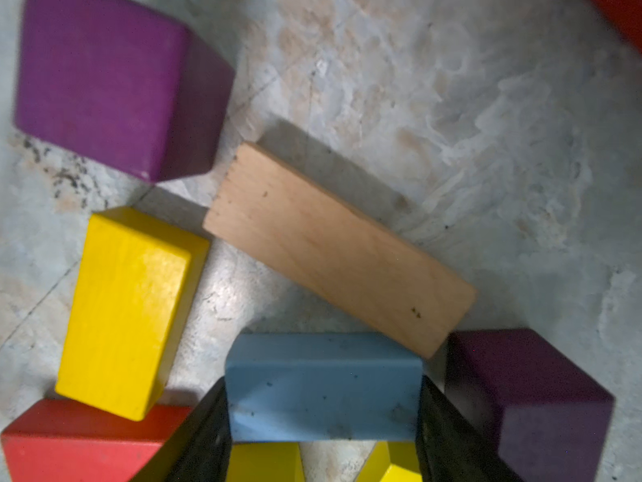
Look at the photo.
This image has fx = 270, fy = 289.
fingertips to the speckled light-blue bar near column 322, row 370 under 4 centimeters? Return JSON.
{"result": true}

